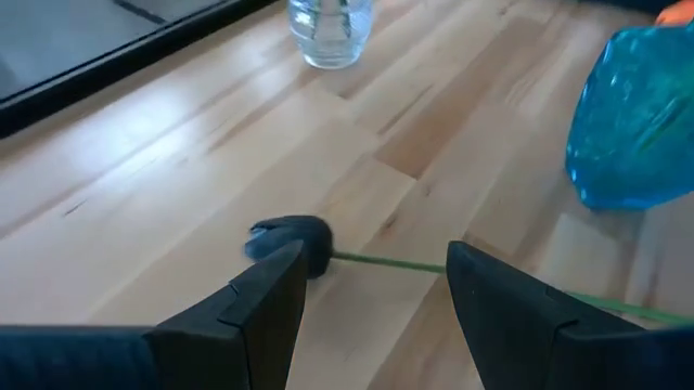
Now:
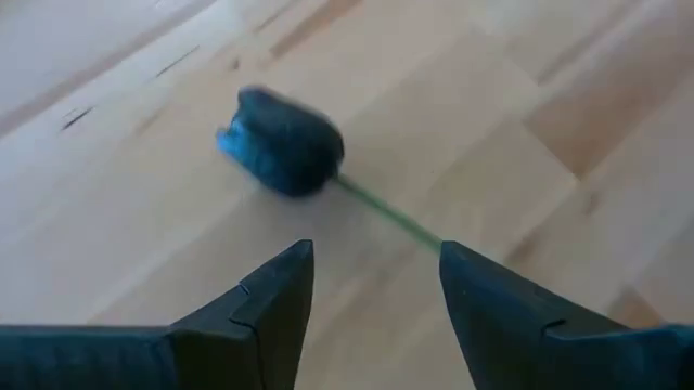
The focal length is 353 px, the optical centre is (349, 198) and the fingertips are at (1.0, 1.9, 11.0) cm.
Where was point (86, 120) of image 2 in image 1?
[82, 208]
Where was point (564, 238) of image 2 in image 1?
[413, 213]
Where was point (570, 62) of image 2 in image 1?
[398, 120]
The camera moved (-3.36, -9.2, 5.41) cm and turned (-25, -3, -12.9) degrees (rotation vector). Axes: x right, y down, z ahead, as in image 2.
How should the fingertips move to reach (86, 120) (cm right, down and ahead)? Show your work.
Same point in image 1: (82, 208)
Lens distortion: small
Corrected for the turn = (82, 208) rotated by (25, 3, 12.9) degrees = (102, -17)
Parallax in y = -17 - 120 = -137 px
Pixels from centre = -17 - 198 = -215 px
Depth = (focal length * move down - pixels from centre * move ahead) / parallax = (353 * (-9.2) - (-215) * 5.41) / (-137) = (-3247.6 - (-1163.15)) / (-137) = -2084.45 / (-137) = 15.2 cm
Right of the camera ≈ -11.5 cm
Down from the camera ≈ -3.4 cm
From the fingertips = (right, down, depth) - fingertips = (-11.5, -3.4, 15.2) - (1.0, 1.9, 11.0) = (-12.5, -5.3, 4.2) cm
Between the fingers? no
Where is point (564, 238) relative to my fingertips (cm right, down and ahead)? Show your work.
Same point in image 1: (413, 213)
Lens distortion: small
Corrected for the turn = (413, 213) rotated by (25, 3, 12.9) degrees = (451, 70)
Parallax in y = 70 - 238 = -168 px
Pixels from centre = 70 - 198 = -128 px
Depth = (focal length * move down - pixels from centre * move ahead) / parallax = (353 * (-9.2) - (-128) * 5.41) / (-168) = (-3247.6 - (-692.48)) / (-168) = -2555.12 / (-168) = 15.2 cm
Right of the camera ≈ 9.4 cm
Down from the camera ≈ 1.8 cm
From the fingertips = (right, down, depth) - fingertips = (9.4, 1.8, 15.2) - (1.0, 1.9, 11.0) = (8.4, -0.1, 4.2) cm
Between the fingers? no
